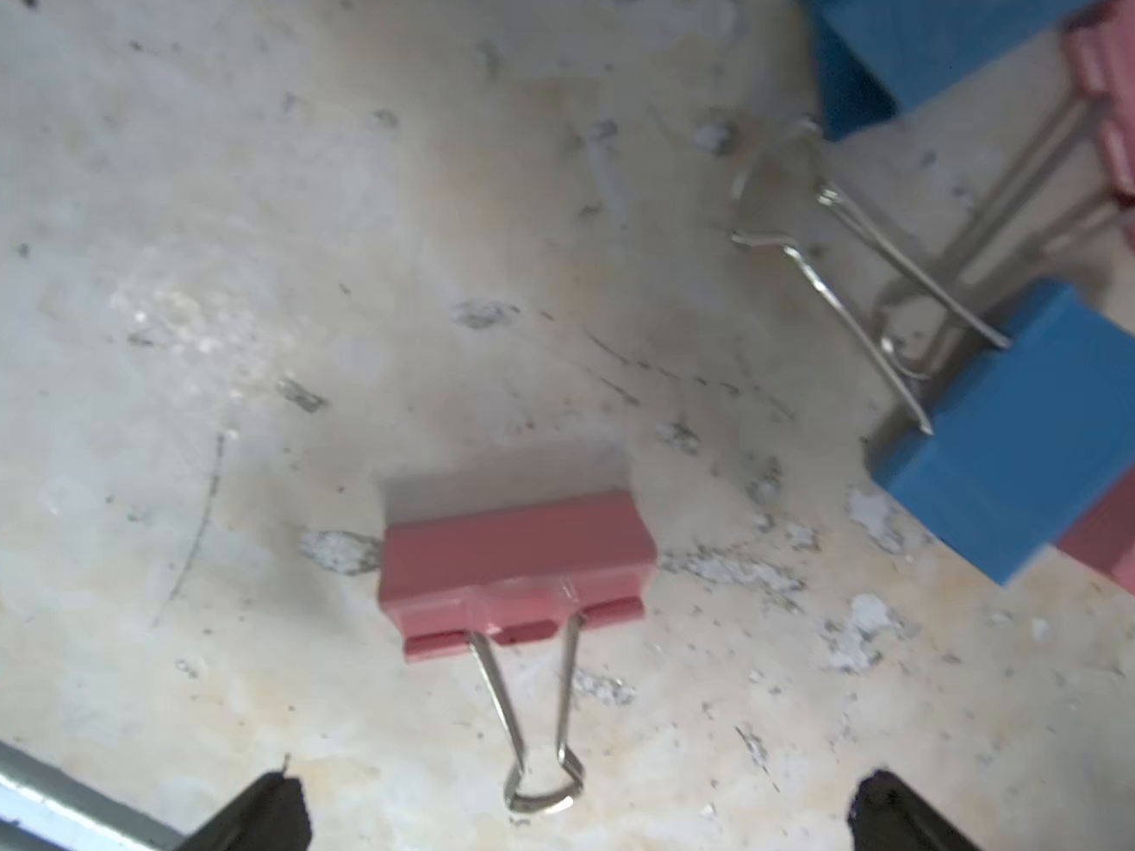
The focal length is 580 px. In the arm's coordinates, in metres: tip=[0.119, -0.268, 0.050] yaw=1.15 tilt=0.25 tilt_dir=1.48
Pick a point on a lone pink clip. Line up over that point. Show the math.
Lone pink clip: pixel (513, 560)
Where the gripper would land: (548, 642)
Gap right in the picture ≈ -0.007 m
Gap up in the picture ≈ 0.026 m
Picture right, in the arm's axes = (cos(yaw), sin(yaw)) = (cos(1.15), sin(1.15)) = (0.408, 0.913)
Picture up, in the arm's axes = (-sin(yaw), cos(yaw)) = (-0.913, 0.408)
Move = gap right * picture right + gap up * picture up = -0.007 * (0.408, 0.913) + 0.026 * (-0.913, 0.408) = (-0.027, 0.004) m
Goal = tip + move = (0.119, -0.268) + (-0.027, 0.004) = (0.092, -0.264) m
Distance to move = sqrt((-0.027)^2 + 0.004^2) = 0.027 m
Lined up before the move (within 0.02 m)? 0.027 >= 0.02, so no
